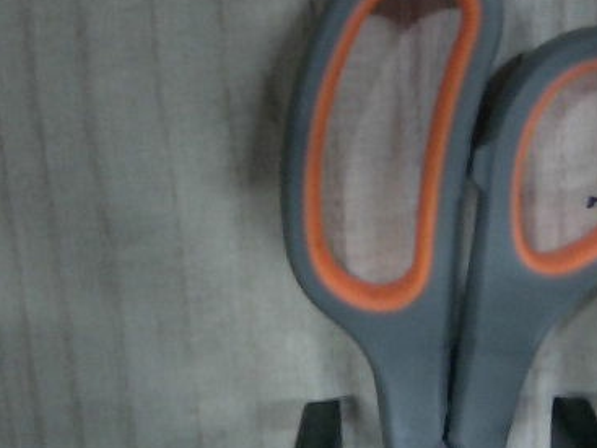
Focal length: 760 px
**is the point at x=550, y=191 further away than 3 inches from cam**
yes

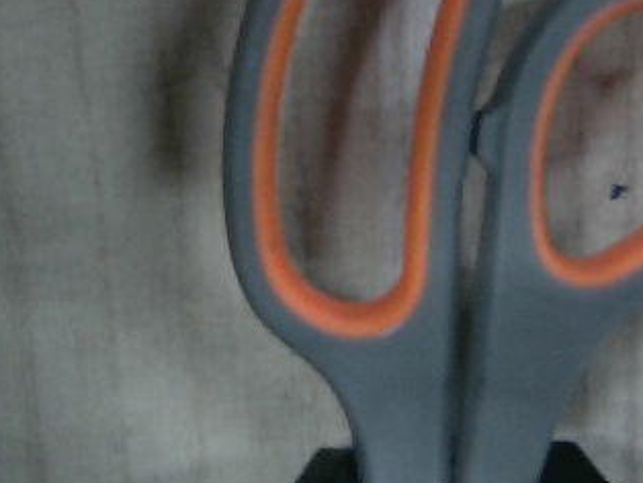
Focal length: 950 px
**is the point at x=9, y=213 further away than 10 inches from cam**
no

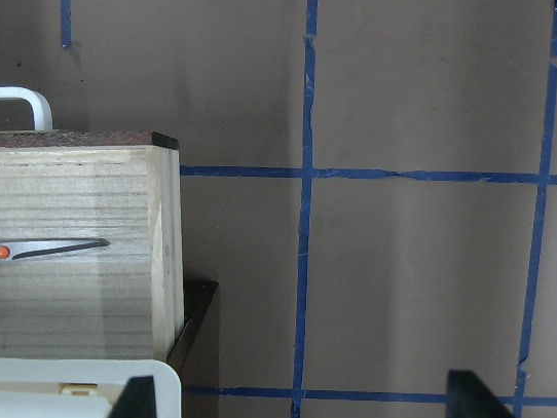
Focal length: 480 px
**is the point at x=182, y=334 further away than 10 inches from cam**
yes

